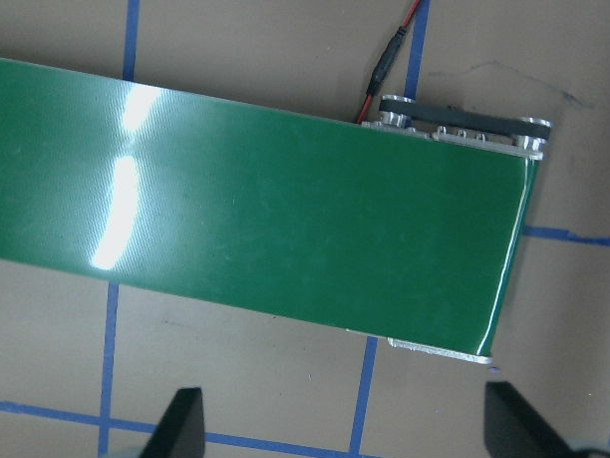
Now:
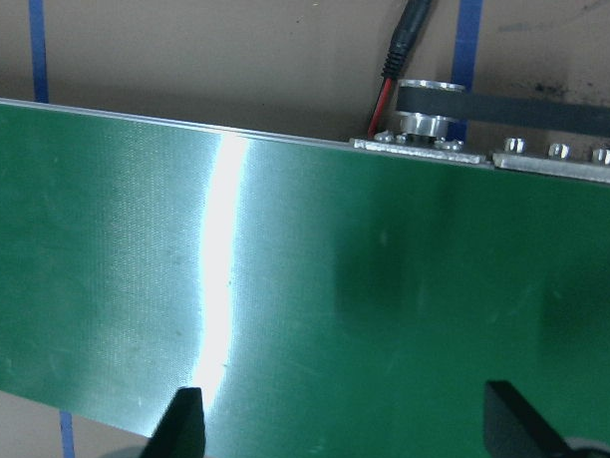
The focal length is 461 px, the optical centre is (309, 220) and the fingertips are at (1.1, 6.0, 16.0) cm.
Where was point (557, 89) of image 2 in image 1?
[457, 108]
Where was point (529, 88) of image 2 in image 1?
[444, 106]
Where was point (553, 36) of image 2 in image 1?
[456, 80]
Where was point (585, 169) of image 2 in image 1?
[474, 141]
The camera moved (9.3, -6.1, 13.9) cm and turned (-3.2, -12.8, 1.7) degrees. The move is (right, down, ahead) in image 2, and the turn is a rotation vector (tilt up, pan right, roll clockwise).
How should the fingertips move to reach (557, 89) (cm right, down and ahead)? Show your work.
Match in image 1: (457, 108)
Lens distortion: small
Without the rotation = (457, 108) rotated by (3.2, 12.8, -1.7) degrees = (581, 60)
Disparity in y = 60 - 89 = -29 px
Pixels from centre = 60 - 220 = -160 px
Depth = (focal length * move down - pixels from centre * move ahead) / disparity = (461 * (-6.1) - (-160) * 13.9) / (-29) = (-2812.1 - (-2224)) / (-29) = -588.1 / (-29) = 20.3 cm
Right of the camera = (x - centre x) * depth / focal length = (557 - 309) * 20.3 / 461 = 10.9 cm
Down from the camera = (y - centre y) * depth / focal length = (89 - 220) * 20.3 / 461 = -5.8 cm
From the fingertips = (right, down, depth) - fingertips = (10.9, -5.8, 20.3) - (1.1, 6.0, 16.0) = (9.8, -11.8, 4.3) cm
If I closed now, would that point be between the fingertips? no
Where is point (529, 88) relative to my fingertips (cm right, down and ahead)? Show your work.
Match in image 1: (444, 106)
Lens distortion: small
Without the rotation = (444, 106) rotated by (3.2, 12.8, -1.7) degrees = (565, 59)
Disparity in x = 565 - 529 = 36 px
Pixels from centre = 565 - 309 = 256 px
Depth = (focal length * move right - pixels from centre * move ahead) / disparity = (461 * 9.3 - 256 * 13.9) / 36 = (4287.3 - 3558.4) / 36 = 728.9 / 36 = 20.2 cm
Right of the camera = (x - centre x) * depth / focal length = (529 - 309) * 20.2 / 461 = 9.6 cm
Down from the camera = (y - centre y) * depth / focal length = (88 - 220) * 20.2 / 461 = -5.8 cm
From the fingertips = (right, down, depth) - fingertips = (9.6, -5.8, 20.2) - (1.1, 6.0, 16.0) = (8.5, -11.8, 4.2) cm
If I closed now, would that point be between the fingertips? no
